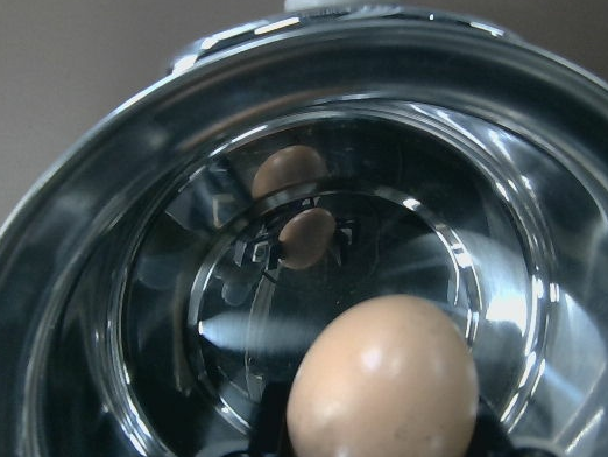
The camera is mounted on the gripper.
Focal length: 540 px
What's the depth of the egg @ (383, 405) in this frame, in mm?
119 mm

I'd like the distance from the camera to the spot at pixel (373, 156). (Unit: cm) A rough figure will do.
23 cm

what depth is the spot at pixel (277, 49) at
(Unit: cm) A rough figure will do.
14 cm

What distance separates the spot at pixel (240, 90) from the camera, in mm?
146 mm

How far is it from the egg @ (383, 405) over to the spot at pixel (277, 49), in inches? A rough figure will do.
4 in

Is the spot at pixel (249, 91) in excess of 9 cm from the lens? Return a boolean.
True

